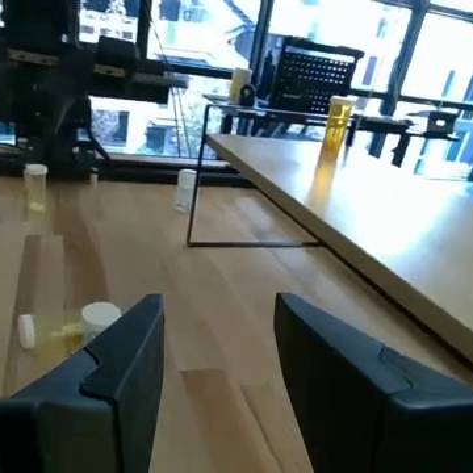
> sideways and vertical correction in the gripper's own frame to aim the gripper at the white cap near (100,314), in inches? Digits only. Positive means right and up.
[-2.8, -3.8]
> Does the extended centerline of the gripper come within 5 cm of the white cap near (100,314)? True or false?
false
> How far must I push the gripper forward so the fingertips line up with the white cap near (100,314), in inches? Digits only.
6.3
